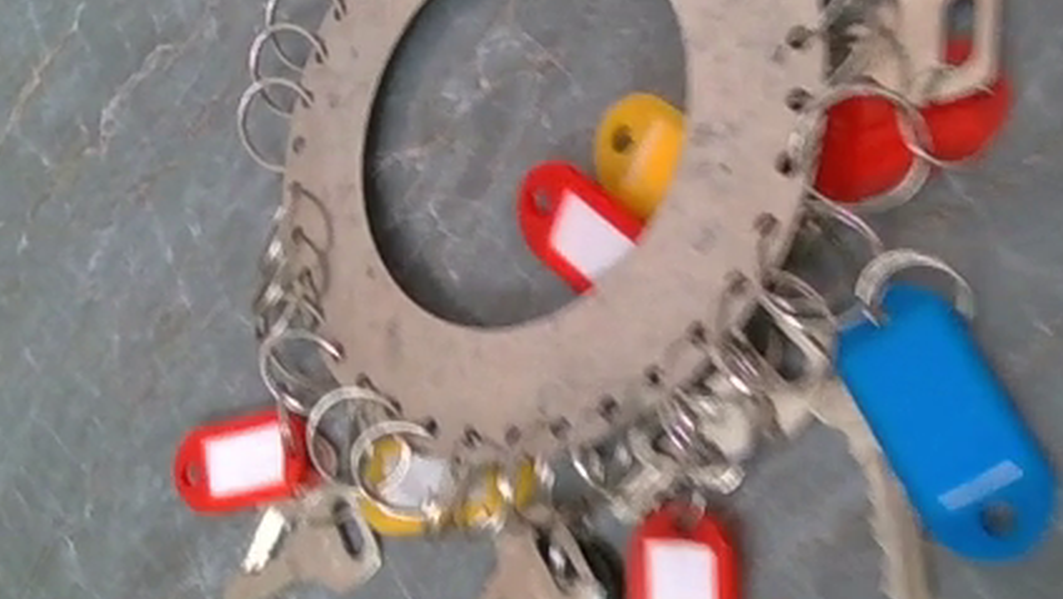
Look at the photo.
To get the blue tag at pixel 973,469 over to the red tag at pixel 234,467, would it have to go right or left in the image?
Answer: Left
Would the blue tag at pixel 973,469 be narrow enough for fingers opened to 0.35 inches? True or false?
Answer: False
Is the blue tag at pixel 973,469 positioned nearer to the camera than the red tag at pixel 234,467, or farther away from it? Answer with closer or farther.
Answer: Closer
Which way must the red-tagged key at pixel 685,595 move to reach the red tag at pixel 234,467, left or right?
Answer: Left
